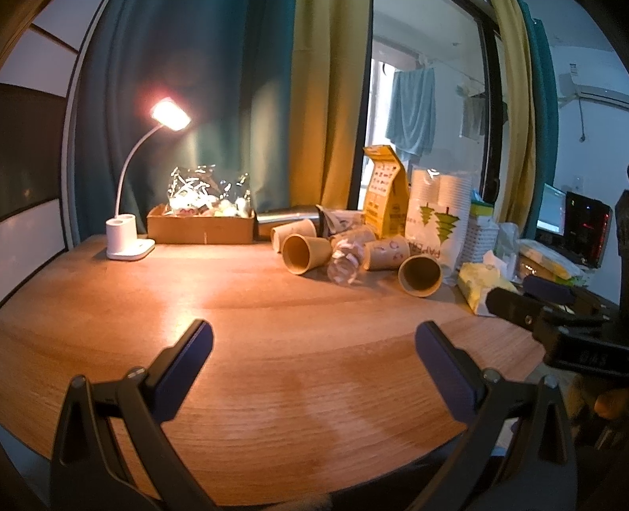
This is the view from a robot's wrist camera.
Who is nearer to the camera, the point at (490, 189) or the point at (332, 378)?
The point at (332, 378)
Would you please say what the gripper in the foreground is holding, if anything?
Nothing, it is empty.
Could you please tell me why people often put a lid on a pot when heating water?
A lid keeps the heat in, so the water boils sooner.
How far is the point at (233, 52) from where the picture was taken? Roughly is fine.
46 centimetres
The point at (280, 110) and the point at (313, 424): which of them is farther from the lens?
The point at (280, 110)
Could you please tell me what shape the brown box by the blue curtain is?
It is a low, rectangular box.
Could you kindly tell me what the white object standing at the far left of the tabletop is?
It is a desk lamp with a curved neck.
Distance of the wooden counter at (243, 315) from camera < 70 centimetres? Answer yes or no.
Yes
